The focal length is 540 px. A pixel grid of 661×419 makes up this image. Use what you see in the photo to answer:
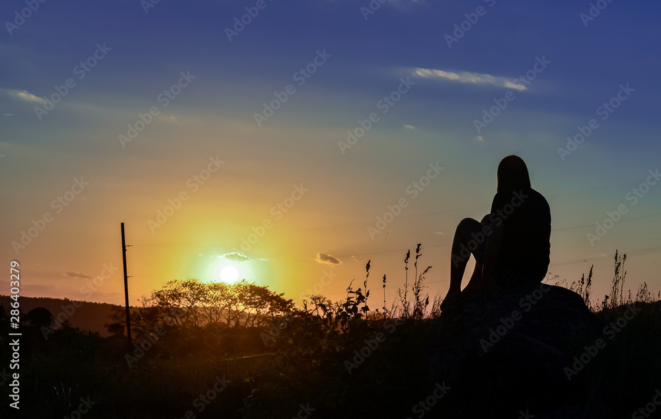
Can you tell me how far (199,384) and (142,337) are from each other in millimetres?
35535

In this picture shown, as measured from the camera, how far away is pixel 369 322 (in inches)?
306

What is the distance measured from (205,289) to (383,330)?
38018mm

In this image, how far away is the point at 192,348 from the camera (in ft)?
115

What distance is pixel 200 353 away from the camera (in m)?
30.0

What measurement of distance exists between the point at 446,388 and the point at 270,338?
10.0 ft

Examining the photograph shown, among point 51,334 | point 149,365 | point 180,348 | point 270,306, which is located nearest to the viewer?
point 149,365

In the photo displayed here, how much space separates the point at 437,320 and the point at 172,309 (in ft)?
127

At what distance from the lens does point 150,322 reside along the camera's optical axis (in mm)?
43531

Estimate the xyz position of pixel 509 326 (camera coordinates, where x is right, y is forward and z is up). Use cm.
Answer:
(213, 647, -140)

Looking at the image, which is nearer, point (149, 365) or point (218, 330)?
point (149, 365)

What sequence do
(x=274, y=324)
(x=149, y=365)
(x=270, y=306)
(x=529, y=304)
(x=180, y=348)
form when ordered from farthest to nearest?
1. (x=270, y=306)
2. (x=180, y=348)
3. (x=149, y=365)
4. (x=274, y=324)
5. (x=529, y=304)

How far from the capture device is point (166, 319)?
137 feet

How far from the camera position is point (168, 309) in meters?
43.2

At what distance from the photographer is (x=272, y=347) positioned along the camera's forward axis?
7.93m

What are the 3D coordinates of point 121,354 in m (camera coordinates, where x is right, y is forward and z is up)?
(-12.31, 32.12, -8.57)

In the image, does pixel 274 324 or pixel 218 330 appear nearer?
pixel 274 324

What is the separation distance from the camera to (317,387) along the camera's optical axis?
7164 millimetres

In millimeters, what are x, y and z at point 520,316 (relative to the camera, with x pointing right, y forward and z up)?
(2340, 6699, -1314)

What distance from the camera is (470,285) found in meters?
7.61

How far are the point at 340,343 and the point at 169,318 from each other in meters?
37.2

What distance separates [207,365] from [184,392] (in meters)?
3.35
